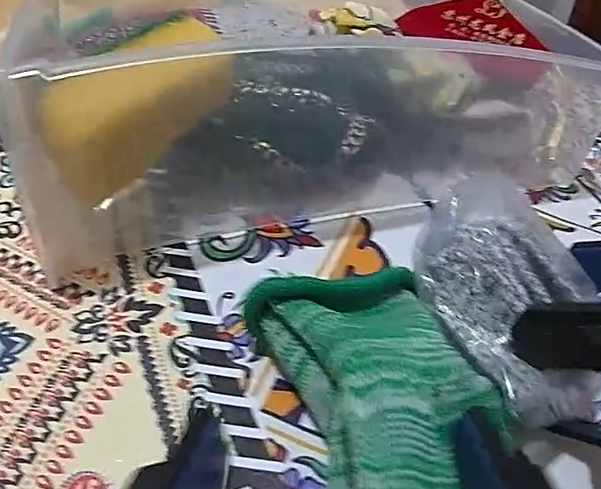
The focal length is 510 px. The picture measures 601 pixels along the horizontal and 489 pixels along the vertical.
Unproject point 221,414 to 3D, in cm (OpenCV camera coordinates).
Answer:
(-2.2, 4.6, 13.3)

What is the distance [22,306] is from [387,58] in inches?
5.60

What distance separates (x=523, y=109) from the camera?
187 mm

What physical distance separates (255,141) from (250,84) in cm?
2.1

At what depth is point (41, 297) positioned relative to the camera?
15.6 centimetres

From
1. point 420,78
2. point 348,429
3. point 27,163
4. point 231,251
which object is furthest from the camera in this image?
point 231,251

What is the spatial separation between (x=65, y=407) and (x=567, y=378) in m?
0.142

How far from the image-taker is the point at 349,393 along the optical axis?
0.105 meters

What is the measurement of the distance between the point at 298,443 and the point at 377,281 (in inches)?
1.92

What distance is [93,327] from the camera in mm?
150

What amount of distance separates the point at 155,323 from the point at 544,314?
114mm

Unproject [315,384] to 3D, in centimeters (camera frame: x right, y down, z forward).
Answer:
(0.4, 3.5, 12.5)

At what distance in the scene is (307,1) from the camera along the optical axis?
0.293 meters

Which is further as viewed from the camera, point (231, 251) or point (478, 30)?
point (478, 30)

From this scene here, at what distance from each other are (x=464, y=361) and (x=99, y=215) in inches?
4.58

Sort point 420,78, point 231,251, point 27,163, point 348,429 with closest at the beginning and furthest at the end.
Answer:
1. point 348,429
2. point 27,163
3. point 420,78
4. point 231,251

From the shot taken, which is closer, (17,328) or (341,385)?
(341,385)

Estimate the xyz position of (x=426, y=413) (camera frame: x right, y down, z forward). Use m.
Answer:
(0.027, 0.036, 0.101)

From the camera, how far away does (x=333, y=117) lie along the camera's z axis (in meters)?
0.160

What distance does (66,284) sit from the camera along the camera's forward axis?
0.529 feet

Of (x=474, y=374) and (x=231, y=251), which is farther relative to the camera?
(x=231, y=251)

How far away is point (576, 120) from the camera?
0.671 feet

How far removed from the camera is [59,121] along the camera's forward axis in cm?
12.3
